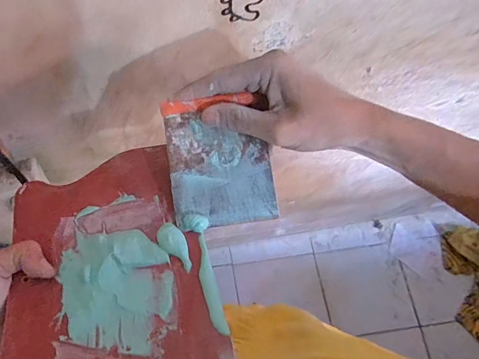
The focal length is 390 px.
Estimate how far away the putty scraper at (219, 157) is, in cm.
30.6
